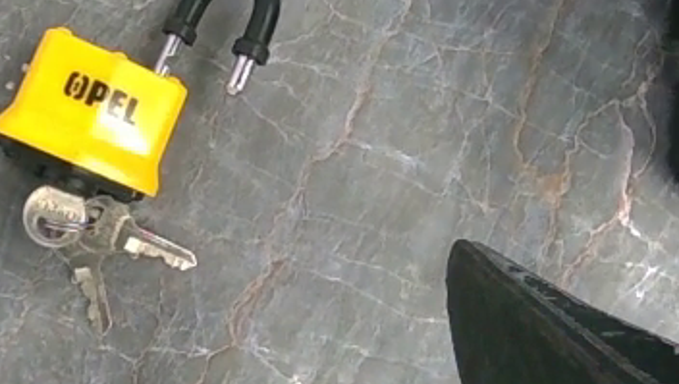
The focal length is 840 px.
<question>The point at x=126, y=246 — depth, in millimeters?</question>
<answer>254</answer>
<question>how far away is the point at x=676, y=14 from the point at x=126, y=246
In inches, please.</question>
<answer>8</answer>
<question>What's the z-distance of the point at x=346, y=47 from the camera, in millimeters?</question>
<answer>268</answer>
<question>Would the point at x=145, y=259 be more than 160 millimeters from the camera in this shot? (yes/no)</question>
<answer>yes</answer>
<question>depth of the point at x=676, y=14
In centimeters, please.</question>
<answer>29</answer>
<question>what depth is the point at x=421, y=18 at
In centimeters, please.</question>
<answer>27</answer>
